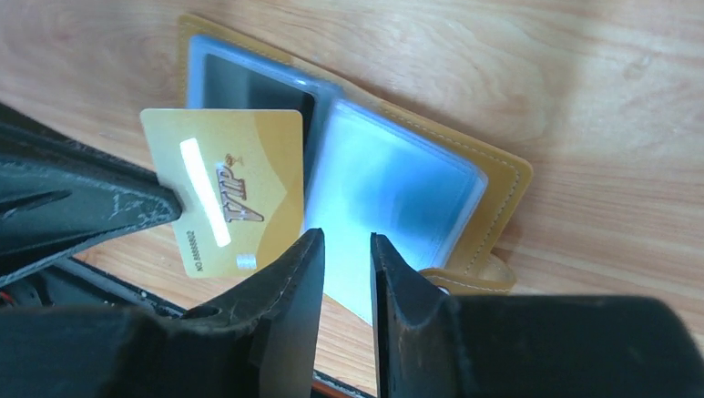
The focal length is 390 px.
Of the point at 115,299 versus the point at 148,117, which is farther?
the point at 115,299

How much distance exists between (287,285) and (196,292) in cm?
19.2

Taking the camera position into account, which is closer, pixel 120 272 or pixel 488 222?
pixel 488 222

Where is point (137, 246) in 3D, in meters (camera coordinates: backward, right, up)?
(-0.271, -0.147, -0.032)

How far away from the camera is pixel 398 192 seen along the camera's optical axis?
148 mm

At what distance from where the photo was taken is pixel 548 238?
141 mm

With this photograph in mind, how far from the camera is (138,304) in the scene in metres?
0.312

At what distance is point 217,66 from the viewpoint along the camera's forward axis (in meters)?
0.163

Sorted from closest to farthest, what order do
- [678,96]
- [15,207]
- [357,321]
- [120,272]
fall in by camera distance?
[678,96]
[15,207]
[357,321]
[120,272]

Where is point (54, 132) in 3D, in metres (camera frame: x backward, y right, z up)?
(-0.138, -0.104, 0.023)

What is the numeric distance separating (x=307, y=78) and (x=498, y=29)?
70 mm

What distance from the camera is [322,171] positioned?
159 millimetres

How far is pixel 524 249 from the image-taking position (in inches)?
5.78

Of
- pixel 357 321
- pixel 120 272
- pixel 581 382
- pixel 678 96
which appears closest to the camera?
pixel 581 382

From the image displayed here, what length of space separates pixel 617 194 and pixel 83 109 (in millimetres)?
277

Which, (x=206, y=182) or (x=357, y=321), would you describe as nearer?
(x=206, y=182)

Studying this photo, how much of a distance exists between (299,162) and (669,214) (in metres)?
0.126

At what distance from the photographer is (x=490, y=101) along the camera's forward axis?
0.131 m

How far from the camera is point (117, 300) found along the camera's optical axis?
322mm

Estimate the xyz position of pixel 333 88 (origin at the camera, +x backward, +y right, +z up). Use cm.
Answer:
(-14.8, -0.7, 4.2)

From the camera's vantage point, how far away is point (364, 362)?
21.4 centimetres

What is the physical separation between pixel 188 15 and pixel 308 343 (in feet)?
0.487

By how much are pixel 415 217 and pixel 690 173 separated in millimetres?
87
